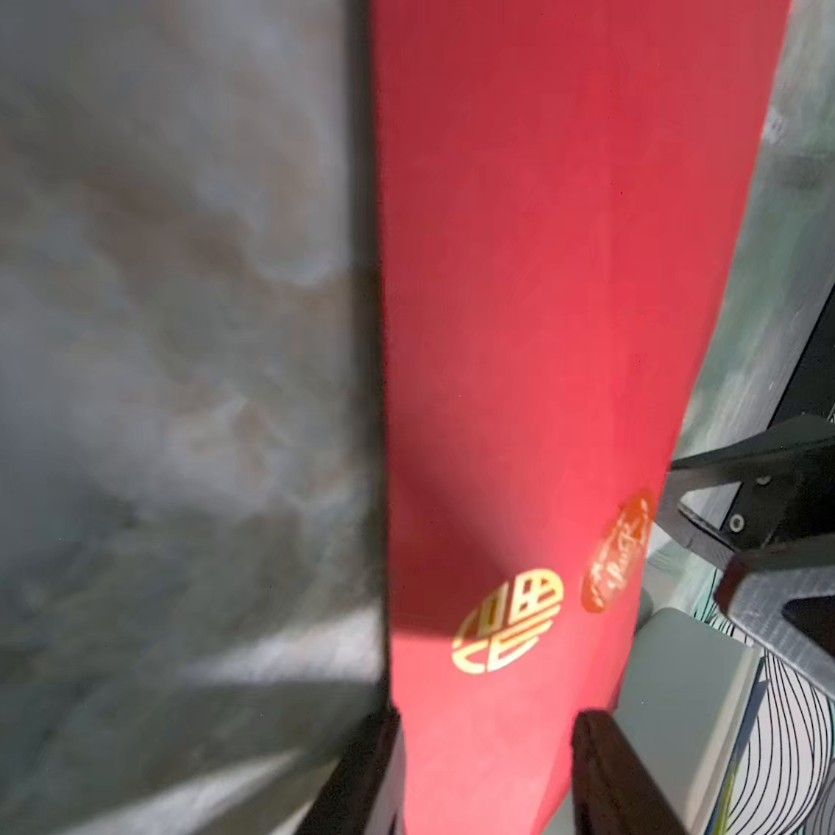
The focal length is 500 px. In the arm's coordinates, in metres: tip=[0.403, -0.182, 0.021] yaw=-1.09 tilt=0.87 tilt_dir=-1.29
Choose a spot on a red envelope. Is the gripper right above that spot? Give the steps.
Red envelope: pixel (570, 121)
Spot straight below the gripper: (446, 693)
Offset right in the image ≈ 0.025 m
Offset up in the image ≈ 0.092 m
Image right, in the arm's axes = (cos(yaw), sin(yaw)) = (cos(-1.09), sin(-1.09)) = (0.462, -0.887)
Image up, in the arm's axes = (-sin(yaw), cos(yaw)) = (0.887, 0.462)
Move = offset right · image right + offset up · image up = 0.025 · (0.462, -0.887) + 0.092 · (0.887, 0.462) = (0.093, 0.020) m
Target = tip + move = (0.403, -0.182) + (0.093, 0.020) = (0.496, -0.162) m
Length of the move = √(0.093² + 0.020²) = 0.095 m
Lined up (within 0.02 m)? 0.095 ≥ 0.02, so no
